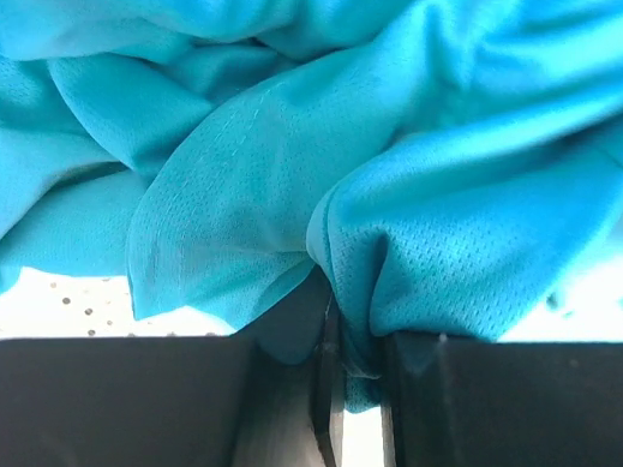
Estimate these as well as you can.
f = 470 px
I need the distance between the fingertips and the teal cloth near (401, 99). Tell me briefly.
My estimate: 5.9 cm.

